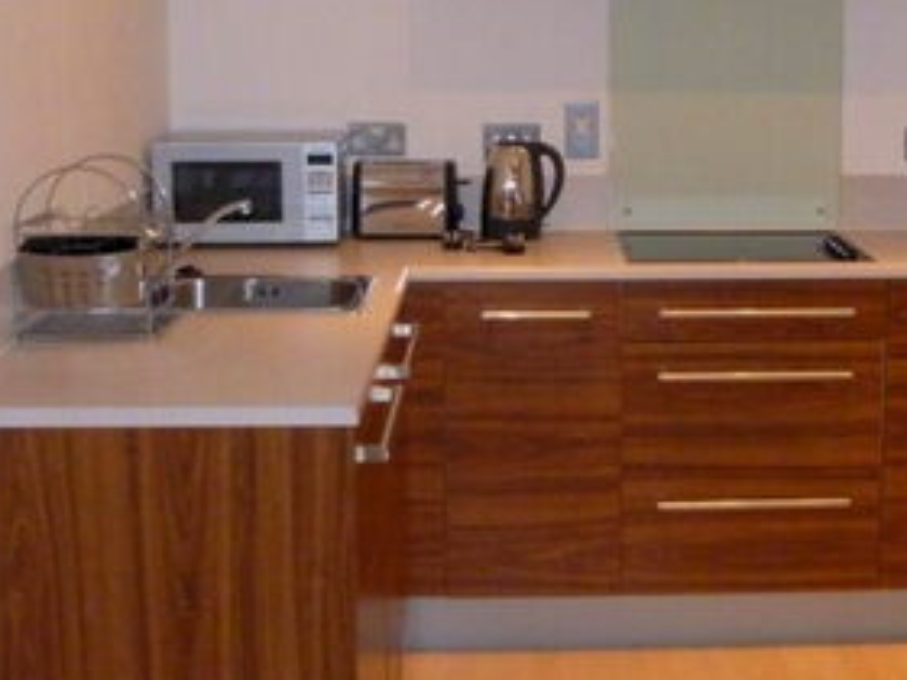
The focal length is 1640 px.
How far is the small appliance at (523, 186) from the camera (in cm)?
408.7
